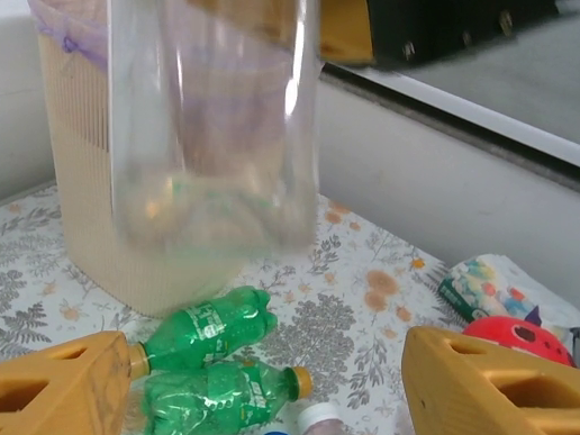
1. Should a centred tool travel towards or away from the right side of the frame to grab the green bottle at <192, 406>?
Away from.
2. Is the green bottle at <192, 406> lost if only the left half of the frame is kept?
No.
3. To tow the beige bin at <155, 293> closer to the centre of the photo, which side of it should the rope be tied to, left or right?
Right.
